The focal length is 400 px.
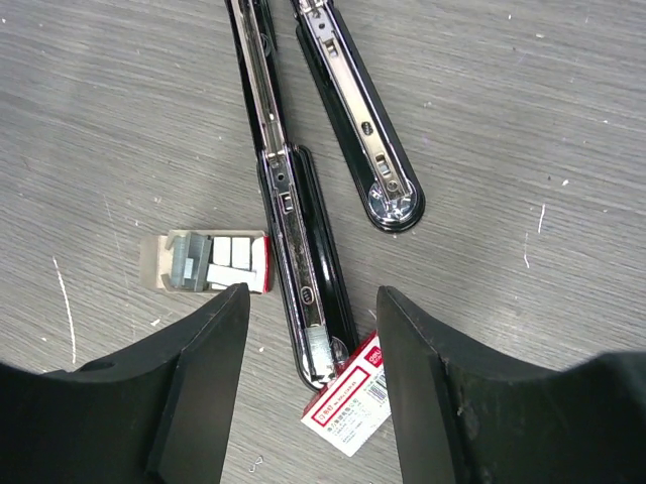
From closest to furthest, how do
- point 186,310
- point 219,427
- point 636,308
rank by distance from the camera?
point 219,427 < point 636,308 < point 186,310

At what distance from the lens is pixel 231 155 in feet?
0.889

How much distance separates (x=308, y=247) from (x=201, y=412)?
142mm

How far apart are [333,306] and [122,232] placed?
16.4cm

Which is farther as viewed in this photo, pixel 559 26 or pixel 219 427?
pixel 559 26

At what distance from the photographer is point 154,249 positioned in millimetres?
272

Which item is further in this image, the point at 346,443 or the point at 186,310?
the point at 186,310

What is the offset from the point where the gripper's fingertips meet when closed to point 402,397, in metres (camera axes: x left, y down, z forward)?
(-0.025, 0.024, -0.041)

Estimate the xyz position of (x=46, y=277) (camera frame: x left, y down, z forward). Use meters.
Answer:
(0.203, 0.023, 0.294)

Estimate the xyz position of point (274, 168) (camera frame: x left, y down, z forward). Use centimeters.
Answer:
(2.6, -4.6, 23.5)

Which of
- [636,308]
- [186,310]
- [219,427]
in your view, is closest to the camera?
[219,427]

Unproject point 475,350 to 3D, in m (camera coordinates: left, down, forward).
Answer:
(-0.034, 0.022, 0.085)

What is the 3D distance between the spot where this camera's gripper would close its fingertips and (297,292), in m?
0.079

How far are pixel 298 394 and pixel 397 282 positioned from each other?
0.312 feet

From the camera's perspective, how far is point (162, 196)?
0.279m

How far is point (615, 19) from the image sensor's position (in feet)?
0.755

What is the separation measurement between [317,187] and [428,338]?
17.2 centimetres

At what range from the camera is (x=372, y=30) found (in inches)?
10.13

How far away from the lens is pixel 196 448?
87 millimetres

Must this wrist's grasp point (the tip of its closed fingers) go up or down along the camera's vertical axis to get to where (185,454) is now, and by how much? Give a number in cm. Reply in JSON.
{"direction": "down", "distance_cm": 2.5}

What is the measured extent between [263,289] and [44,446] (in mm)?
203

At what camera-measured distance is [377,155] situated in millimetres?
223

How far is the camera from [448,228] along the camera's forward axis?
0.241 meters

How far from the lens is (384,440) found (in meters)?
0.241

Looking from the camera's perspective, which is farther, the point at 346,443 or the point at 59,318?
the point at 59,318

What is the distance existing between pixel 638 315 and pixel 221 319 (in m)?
0.233

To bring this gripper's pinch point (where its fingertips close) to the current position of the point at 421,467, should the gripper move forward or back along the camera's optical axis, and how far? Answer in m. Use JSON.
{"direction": "back", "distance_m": 0.060}
